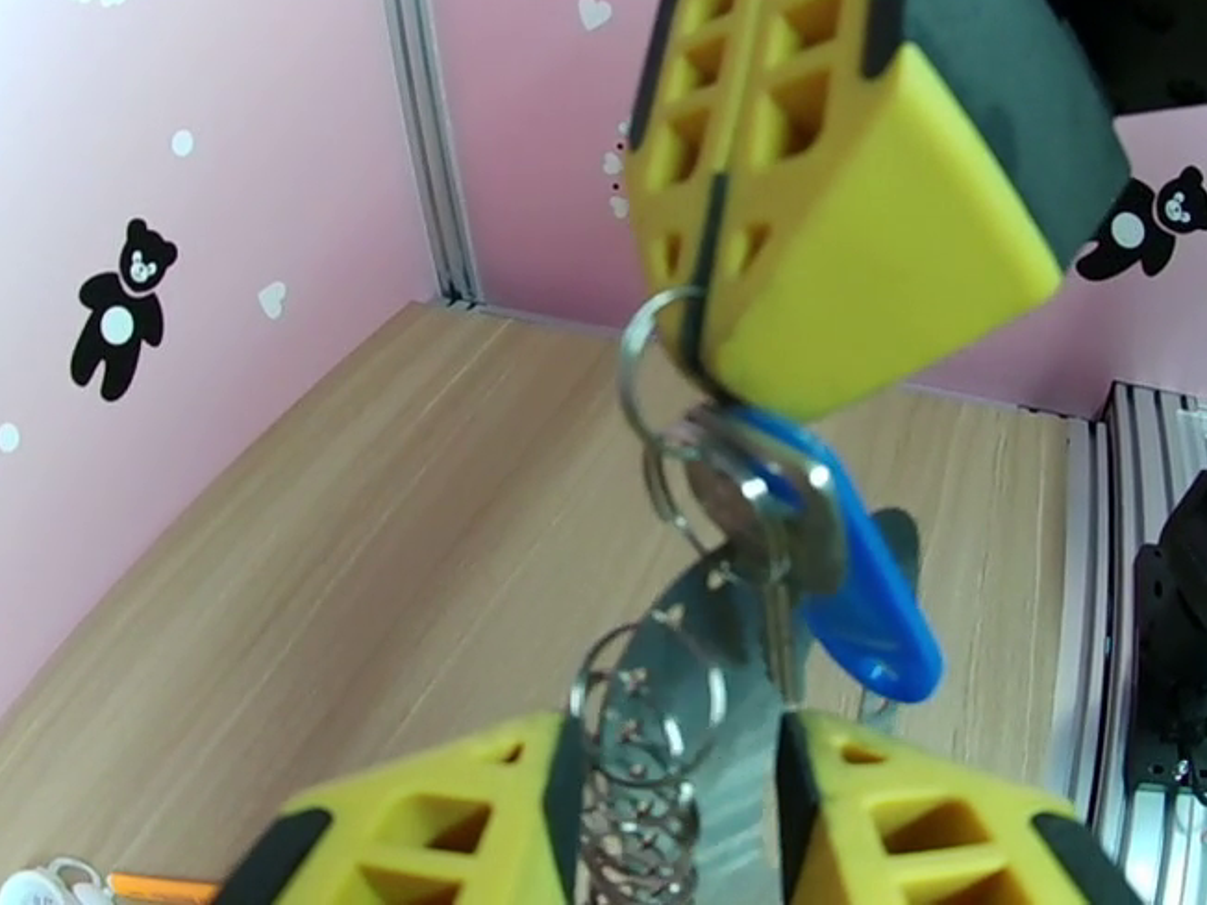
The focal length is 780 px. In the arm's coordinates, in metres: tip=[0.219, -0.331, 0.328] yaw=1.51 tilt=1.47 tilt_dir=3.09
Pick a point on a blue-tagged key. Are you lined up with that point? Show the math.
Blue-tagged key: pixel (863, 602)
Spot straight below the gripper: (697, 753)
Offset right in the picture ~ 0.020 m
Offset up in the picture ~ 0.009 m
Picture right, in the arm's axes = (cos(yaw), sin(yaw)) = (cos(1.51), sin(1.51)) = (0.061, 0.998)
Picture up, in the arm's axes = (-sin(yaw), cos(yaw)) = (-0.998, 0.061)
Move = offset right * picture right + offset up * picture up = 0.020 * (0.061, 0.998) + 0.009 * (-0.998, 0.061) = (-0.008, 0.021) m
Target = tip + move = (0.219, -0.331) + (-0.008, 0.021) = (0.211, -0.310) m
Length of the move = sqrt((-0.008)**2 + 0.021**2) = 0.022 m
Lined up (within 0.02 m)? 0.022 >= 0.02, so no
